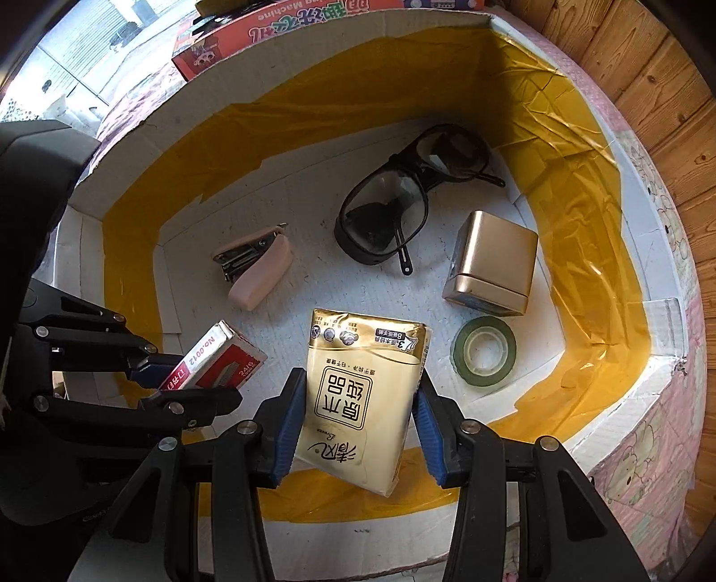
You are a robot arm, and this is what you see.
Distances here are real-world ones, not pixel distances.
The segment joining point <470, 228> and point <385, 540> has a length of 6.3 in.
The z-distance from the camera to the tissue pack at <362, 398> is 4.0 in.
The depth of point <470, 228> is 5.7 in.
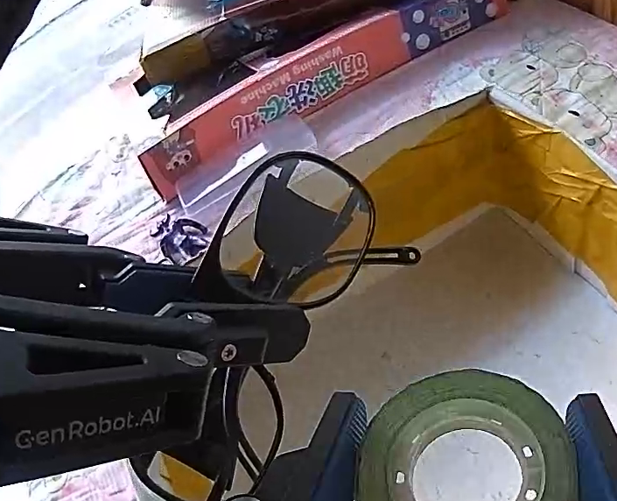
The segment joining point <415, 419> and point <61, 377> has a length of 2.9 in.
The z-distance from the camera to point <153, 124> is 21.2 in.
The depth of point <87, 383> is 3.6 in.
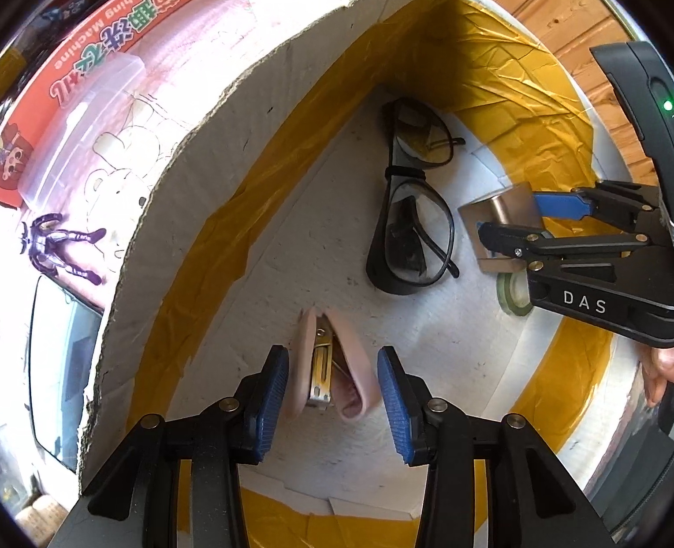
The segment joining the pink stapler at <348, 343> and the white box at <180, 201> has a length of 3.9 in.
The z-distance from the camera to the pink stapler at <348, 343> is 4.9 in.
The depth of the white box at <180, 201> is 1.7 in.
